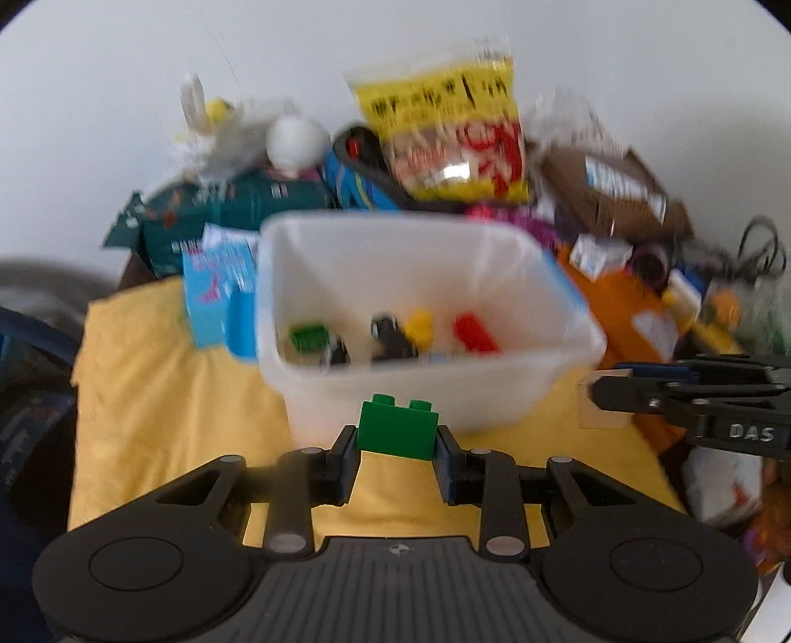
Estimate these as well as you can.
Would it be correct to say the red brick at (476, 332) sits farther from the lens than the green toy brick at (397, 429)? -> yes
Suppose two copies of the yellow cloth at (163, 396) slid sideways at the same speed in opposite directions. Which way, right or left, is the one that exits the photo first going? -> left
